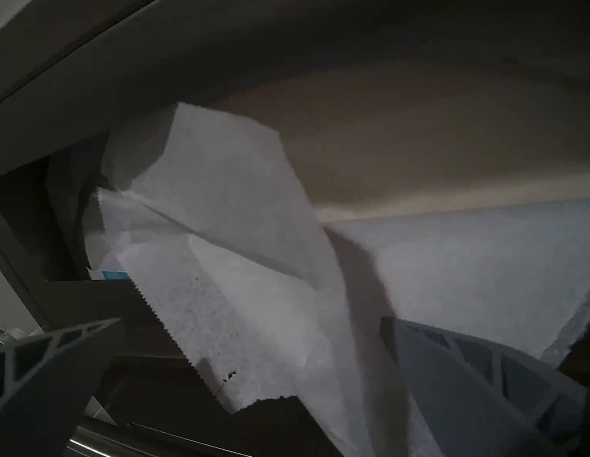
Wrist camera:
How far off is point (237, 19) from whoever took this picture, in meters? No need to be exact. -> 0.11 m.
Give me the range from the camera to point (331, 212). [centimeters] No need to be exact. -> 16 cm.
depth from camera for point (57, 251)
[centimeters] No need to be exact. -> 24 cm.
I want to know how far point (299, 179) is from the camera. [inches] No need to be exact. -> 6 in.
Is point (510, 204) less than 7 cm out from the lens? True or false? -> False.
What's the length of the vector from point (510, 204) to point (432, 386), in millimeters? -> 77 mm.
